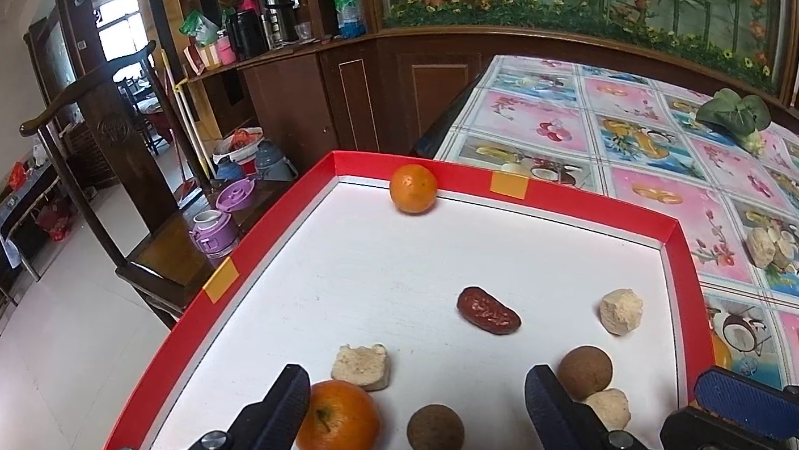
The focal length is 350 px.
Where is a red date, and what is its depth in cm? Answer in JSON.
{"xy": [476, 305], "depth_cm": 16.2}
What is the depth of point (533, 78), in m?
0.463
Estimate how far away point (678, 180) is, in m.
0.267
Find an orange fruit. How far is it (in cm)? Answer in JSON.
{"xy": [341, 426], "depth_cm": 11.1}
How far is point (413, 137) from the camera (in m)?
1.454
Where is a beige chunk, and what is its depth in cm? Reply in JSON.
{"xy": [621, 305], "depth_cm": 15.2}
